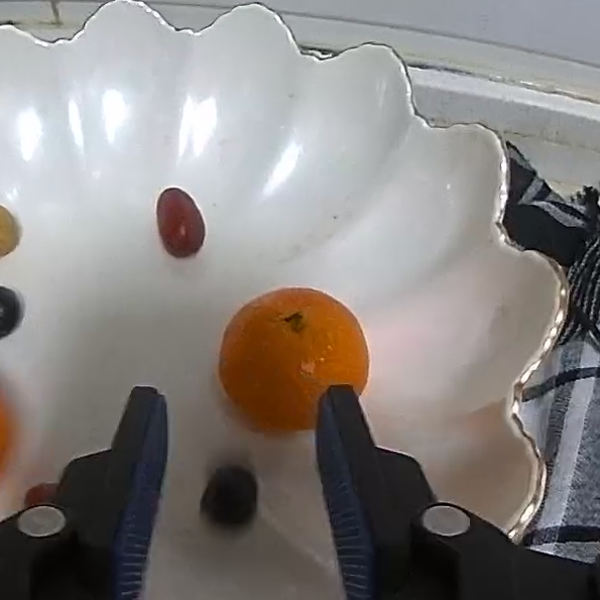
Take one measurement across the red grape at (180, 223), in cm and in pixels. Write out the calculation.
Physical size ≈ 3.0 cm
Endpoints: (169, 187), (190, 257)
Size in pixels = √((190 - 169)² + (257 - 187)²) = 73 px
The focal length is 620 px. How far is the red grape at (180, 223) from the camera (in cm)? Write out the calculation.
Distance = focal length × physical size / size in pixels = 620 × 3.0 / 73 = 25.5 cm
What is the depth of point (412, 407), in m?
0.182
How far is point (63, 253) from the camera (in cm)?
25.0
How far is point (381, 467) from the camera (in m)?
0.090
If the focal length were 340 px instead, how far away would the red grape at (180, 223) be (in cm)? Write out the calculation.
Distance = focal length × physical size / size in pixels = 340 × 3.0 / 73 = 14.0 cm
